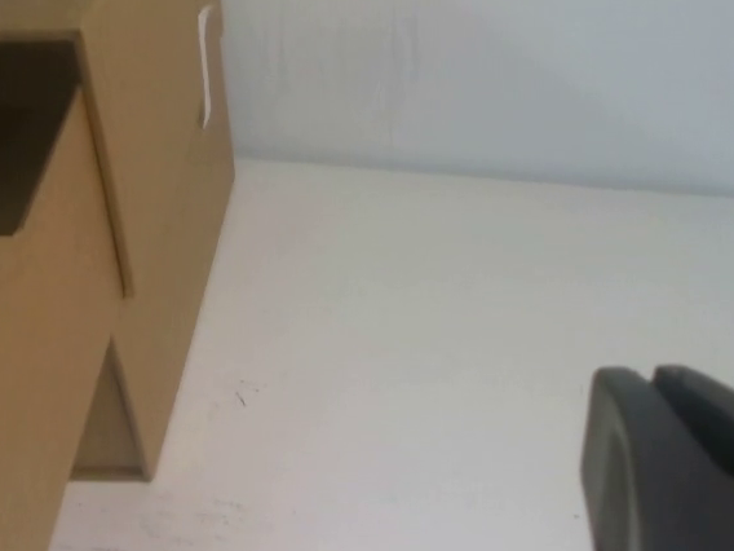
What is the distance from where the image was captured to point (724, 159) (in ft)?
2.27

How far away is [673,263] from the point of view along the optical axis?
63.7 centimetres

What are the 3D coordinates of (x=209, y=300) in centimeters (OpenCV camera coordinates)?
(-12.1, 1.9, 59.8)

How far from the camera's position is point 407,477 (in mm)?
476

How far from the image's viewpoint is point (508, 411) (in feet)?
1.70

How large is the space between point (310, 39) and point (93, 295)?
1.260 ft

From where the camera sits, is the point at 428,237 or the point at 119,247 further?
the point at 428,237

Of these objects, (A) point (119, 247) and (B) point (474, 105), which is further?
(B) point (474, 105)

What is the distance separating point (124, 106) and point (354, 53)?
32.5cm

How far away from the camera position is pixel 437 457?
1.602 ft

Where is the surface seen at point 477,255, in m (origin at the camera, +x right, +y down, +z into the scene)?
(0.090, -0.016, 0.642)

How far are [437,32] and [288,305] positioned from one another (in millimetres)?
259

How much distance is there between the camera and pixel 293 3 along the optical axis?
64.6cm

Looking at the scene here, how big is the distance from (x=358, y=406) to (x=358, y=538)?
3.81 inches

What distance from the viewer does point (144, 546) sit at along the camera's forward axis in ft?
1.44

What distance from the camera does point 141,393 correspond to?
0.44 metres

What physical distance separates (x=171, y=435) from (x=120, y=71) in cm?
23.6

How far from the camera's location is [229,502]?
46.2cm

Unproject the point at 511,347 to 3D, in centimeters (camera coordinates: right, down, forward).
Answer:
(10.3, 5.1, 56.2)

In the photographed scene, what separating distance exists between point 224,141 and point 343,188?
121 millimetres

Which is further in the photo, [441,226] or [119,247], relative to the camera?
[441,226]
